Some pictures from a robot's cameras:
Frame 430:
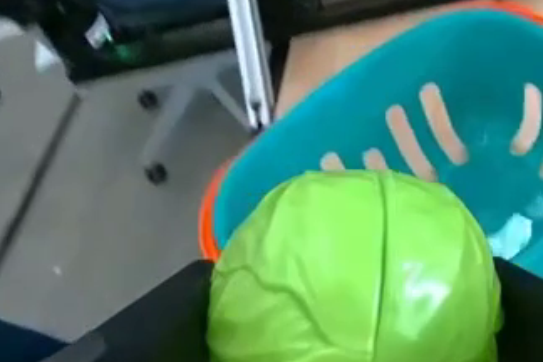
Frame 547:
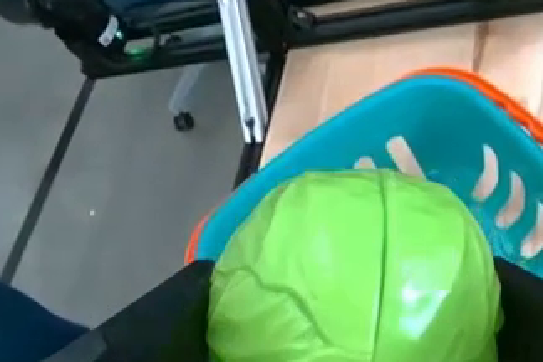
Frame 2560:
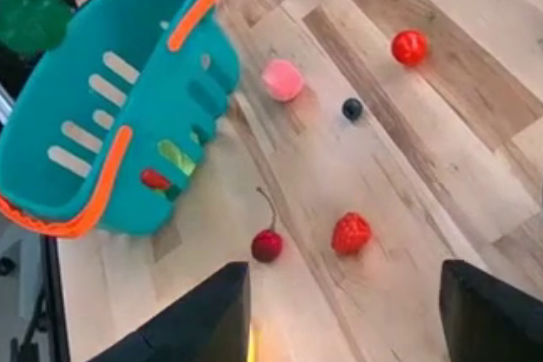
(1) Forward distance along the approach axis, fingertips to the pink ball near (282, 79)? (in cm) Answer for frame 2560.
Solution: Projected onto the approach axis, the distance from the fingertips to the pink ball near (282, 79) comes to 34 cm.
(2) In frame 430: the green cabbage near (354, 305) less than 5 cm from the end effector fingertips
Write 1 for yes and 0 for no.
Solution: 1
